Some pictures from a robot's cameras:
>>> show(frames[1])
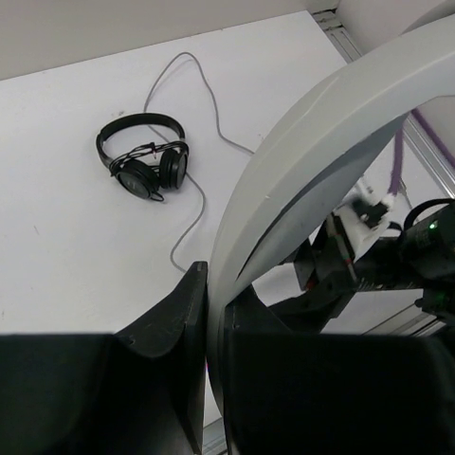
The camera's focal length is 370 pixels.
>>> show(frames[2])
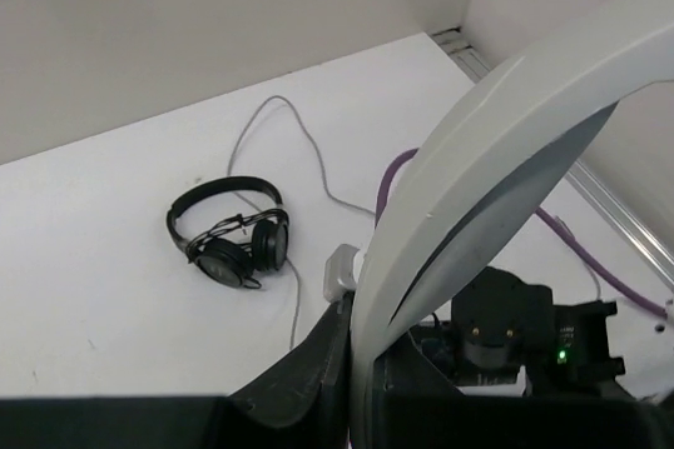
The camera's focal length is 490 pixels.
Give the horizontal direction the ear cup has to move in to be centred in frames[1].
right
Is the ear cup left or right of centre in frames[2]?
left
